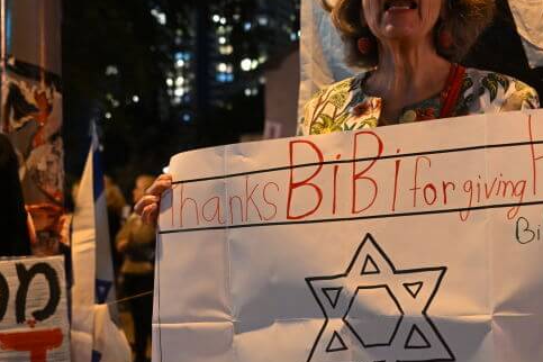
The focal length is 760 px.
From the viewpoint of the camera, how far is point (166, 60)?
13.8m

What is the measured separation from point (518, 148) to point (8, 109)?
7.54 feet

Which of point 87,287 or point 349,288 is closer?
point 349,288

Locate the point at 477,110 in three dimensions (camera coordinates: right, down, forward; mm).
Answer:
(451, -152, 1688)

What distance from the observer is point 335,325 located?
5.29 feet

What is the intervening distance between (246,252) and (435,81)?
591 millimetres

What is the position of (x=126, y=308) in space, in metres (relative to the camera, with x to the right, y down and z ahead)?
(-1.87, 1.65, 9.61)

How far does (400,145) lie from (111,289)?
5.33ft

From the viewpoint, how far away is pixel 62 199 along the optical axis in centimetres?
324

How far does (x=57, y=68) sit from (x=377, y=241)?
212 centimetres

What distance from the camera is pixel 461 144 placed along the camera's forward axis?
1.57 meters

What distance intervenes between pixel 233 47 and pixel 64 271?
12824mm

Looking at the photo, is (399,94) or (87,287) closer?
(399,94)

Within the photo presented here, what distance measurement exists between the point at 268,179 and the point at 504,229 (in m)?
0.53

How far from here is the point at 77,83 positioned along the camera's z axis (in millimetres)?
10722

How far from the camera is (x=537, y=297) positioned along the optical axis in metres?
1.46

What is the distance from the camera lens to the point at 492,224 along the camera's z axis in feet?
4.99

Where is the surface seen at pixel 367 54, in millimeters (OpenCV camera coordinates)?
(250, -330, 2025)

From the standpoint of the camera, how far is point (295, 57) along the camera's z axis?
1564 cm

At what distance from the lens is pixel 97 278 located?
2833 mm
